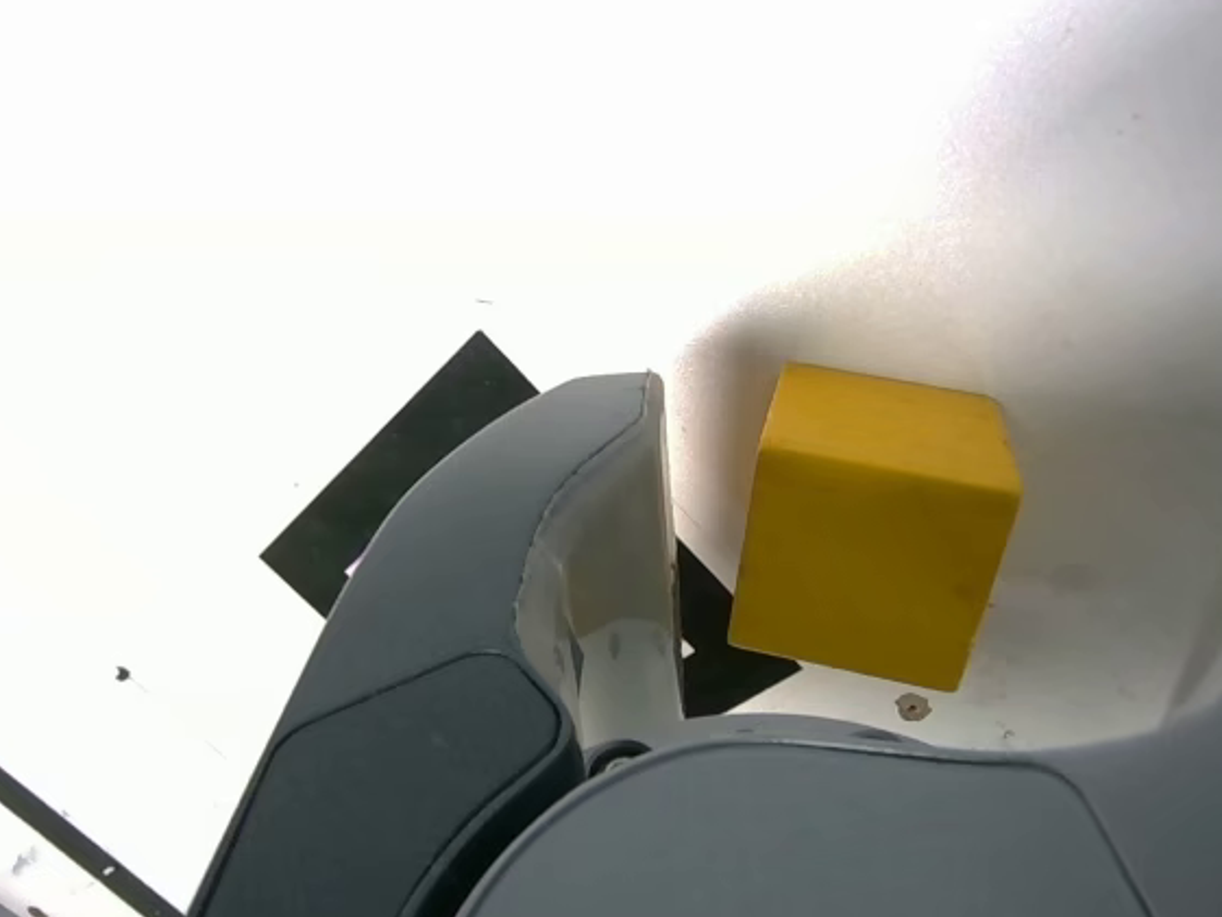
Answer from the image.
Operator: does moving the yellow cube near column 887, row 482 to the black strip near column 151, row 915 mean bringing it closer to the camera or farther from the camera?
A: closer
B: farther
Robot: B
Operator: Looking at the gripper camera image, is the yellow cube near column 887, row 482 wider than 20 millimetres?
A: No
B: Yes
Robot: B
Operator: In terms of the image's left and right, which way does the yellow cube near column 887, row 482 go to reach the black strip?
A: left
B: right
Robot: A
